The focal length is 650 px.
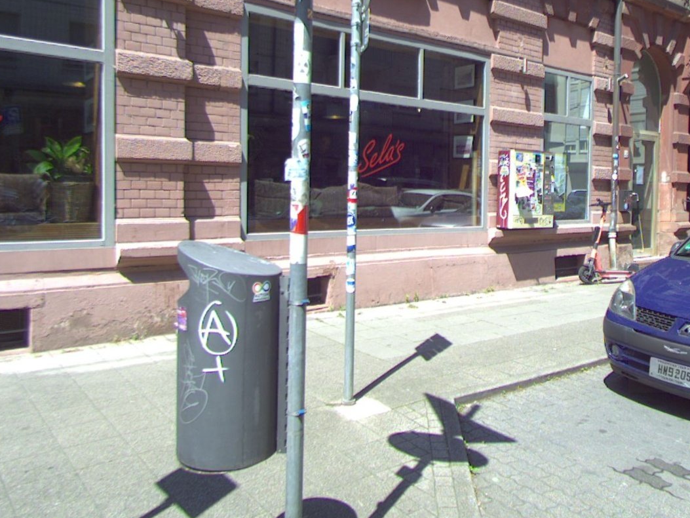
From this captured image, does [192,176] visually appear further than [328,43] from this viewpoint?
Yes

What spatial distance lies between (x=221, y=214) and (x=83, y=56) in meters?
1.78

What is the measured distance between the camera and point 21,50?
5278 millimetres

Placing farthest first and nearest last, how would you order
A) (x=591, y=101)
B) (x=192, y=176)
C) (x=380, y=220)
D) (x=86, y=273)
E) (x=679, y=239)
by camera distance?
(x=591, y=101) → (x=380, y=220) → (x=192, y=176) → (x=86, y=273) → (x=679, y=239)

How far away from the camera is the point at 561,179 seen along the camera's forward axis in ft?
31.2

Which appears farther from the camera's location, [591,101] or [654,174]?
[654,174]

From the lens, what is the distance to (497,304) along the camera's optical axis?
7.65m

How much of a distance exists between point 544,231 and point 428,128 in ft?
7.41

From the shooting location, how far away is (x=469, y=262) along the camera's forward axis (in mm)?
8304

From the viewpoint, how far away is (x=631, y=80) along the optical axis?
395 inches

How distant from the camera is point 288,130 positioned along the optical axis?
1296 cm

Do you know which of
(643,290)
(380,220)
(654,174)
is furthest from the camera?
(654,174)

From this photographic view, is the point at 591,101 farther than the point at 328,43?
Yes

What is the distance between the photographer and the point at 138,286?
5.89 metres

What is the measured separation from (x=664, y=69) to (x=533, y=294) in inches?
220

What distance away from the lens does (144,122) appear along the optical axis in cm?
585

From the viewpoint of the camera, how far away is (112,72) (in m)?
5.66

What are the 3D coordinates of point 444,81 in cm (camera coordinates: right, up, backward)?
(139, 235, -876)

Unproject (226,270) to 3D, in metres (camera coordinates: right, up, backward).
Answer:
(-1.12, -0.10, -6.45)

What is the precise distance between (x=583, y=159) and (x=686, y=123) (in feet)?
14.5

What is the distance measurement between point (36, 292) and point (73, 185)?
0.90 metres

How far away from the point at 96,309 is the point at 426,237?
12.8 feet

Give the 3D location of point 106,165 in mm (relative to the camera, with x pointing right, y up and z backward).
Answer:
(-1987, 769, -5701)
